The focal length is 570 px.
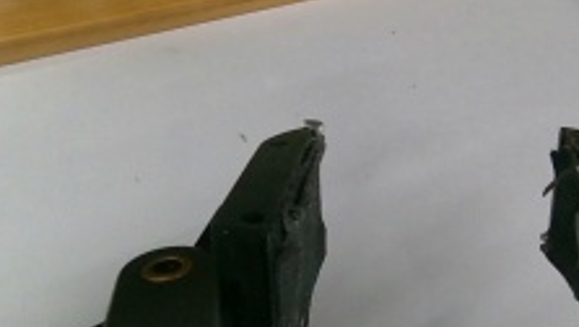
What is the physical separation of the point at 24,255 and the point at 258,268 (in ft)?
0.332

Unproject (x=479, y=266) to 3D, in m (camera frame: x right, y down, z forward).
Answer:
(0.054, 0.029, 0.155)

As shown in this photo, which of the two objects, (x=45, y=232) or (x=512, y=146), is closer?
(x=45, y=232)

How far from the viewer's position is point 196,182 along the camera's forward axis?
0.170 meters

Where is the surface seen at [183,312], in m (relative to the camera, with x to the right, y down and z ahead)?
(-0.011, 0.017, 0.066)

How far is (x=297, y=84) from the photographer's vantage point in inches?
7.60

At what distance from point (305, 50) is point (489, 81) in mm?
68

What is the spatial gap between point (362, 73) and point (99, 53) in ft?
0.285

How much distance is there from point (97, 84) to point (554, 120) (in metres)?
0.153

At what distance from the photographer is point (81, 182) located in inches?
6.65

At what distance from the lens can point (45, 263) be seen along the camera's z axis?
155 mm

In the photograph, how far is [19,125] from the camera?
18.0 cm

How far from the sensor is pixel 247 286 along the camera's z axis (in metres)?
0.077

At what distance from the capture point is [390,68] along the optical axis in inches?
7.83

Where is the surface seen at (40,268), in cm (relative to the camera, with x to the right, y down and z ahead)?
(-6.1, 2.6, 15.4)

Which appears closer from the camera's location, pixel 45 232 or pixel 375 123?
pixel 45 232

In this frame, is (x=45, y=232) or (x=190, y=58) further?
(x=190, y=58)

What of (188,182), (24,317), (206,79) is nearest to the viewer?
(24,317)

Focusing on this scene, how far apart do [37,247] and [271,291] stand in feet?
0.331

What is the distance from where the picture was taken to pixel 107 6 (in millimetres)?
198

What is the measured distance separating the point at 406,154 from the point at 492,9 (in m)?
0.089

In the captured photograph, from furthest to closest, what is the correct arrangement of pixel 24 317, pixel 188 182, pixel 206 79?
pixel 206 79 → pixel 188 182 → pixel 24 317

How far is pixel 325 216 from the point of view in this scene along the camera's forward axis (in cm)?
16.4
